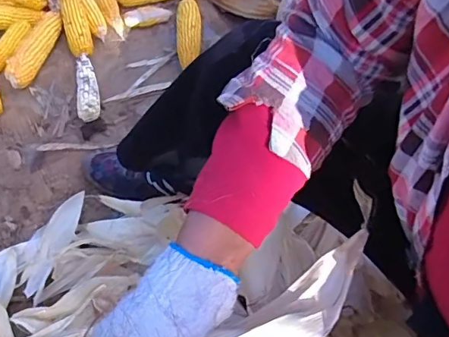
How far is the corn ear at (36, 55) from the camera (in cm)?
102.4
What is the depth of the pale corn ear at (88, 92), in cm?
99.9
